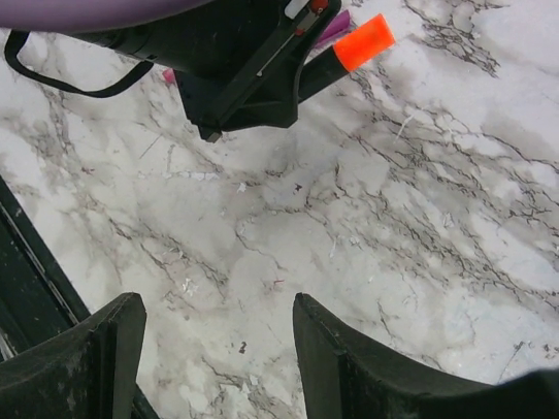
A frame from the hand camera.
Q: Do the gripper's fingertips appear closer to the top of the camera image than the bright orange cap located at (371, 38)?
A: no
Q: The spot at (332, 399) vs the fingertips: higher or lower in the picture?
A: lower
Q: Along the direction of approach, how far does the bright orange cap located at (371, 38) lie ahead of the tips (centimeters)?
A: 17.8
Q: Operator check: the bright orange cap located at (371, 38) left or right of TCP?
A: right
